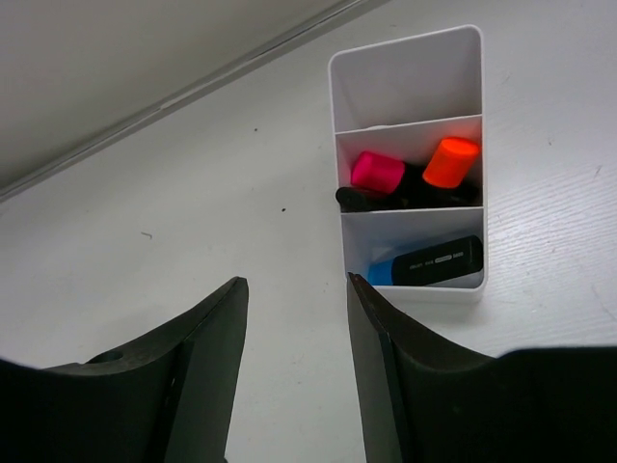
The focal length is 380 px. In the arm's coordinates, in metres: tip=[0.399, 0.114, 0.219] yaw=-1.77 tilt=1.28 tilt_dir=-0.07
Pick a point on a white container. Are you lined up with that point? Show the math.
White container: pixel (403, 94)
Where the gripper would land if lowered vertically: (399, 337)
Gap right in the picture ~ 0.039 m
Gap up in the picture ~ 0.160 m
Picture right, in the arm's axes = (cos(yaw), sin(yaw)) = (cos(-1.77), sin(-1.77)) = (-0.198, -0.980)
Picture up, in the arm's axes = (-sin(yaw), cos(yaw)) = (0.980, -0.198)
Move = gap right * picture right + gap up * picture up = 0.039 * (-0.198, -0.980) + 0.160 * (0.980, -0.198) = (0.149, -0.070) m
Goal = tip + move = (0.399, 0.114) + (0.149, -0.070) = (0.548, 0.044) m
Distance to move = sqrt(0.149**2 + (-0.070)**2) = 0.165 m
Lined up (within 0.02 m)? 0.165 >= 0.02, so no
